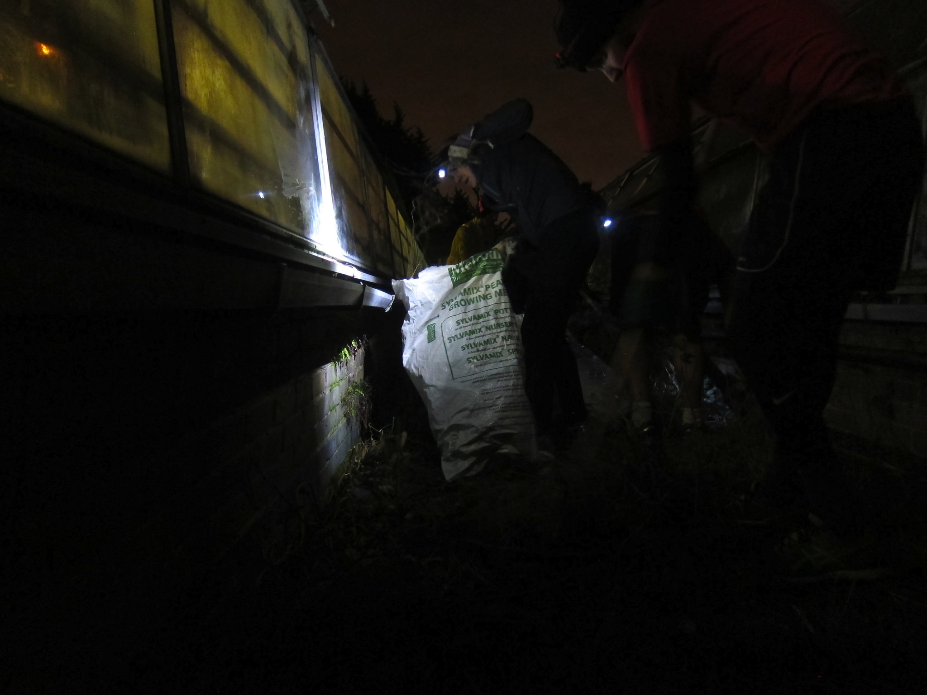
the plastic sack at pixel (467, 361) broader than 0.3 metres yes
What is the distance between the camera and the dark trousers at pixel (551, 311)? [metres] The dark trousers at pixel (551, 311) is at a depth of 2.04 metres.
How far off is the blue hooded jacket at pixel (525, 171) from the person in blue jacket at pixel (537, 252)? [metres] The blue hooded jacket at pixel (525, 171) lies at a distance from the person in blue jacket at pixel (537, 252) of about 0.34 metres.
